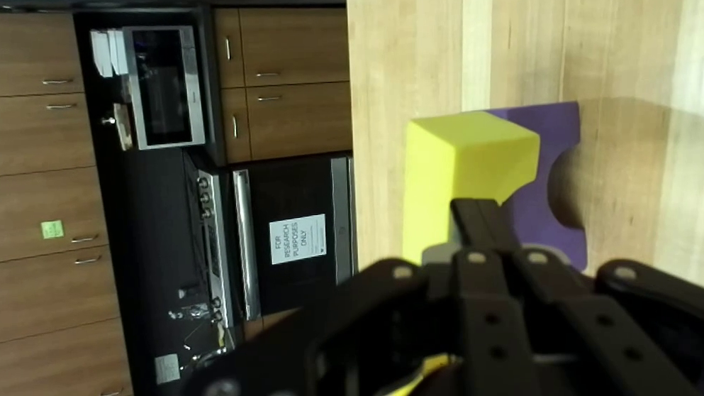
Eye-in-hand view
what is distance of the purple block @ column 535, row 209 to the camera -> It's about 21.4 cm away.
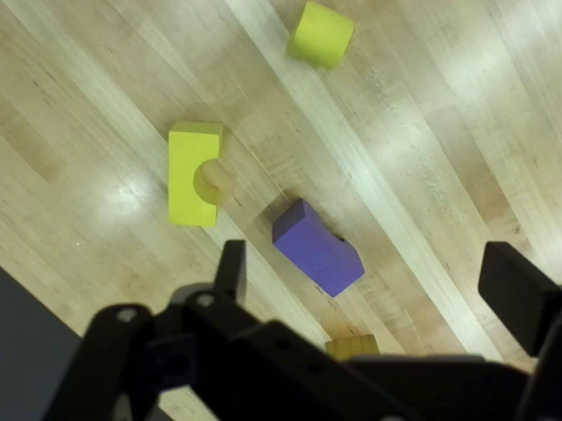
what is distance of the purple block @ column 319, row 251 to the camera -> It's about 34.9 cm away.
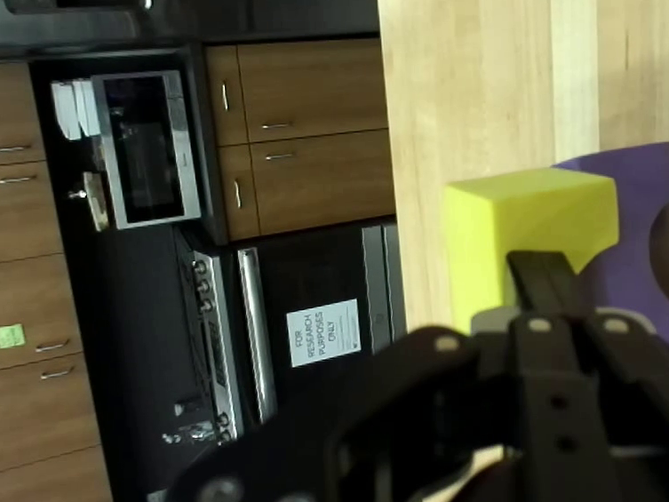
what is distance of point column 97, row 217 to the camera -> It's about 255.3 cm away.
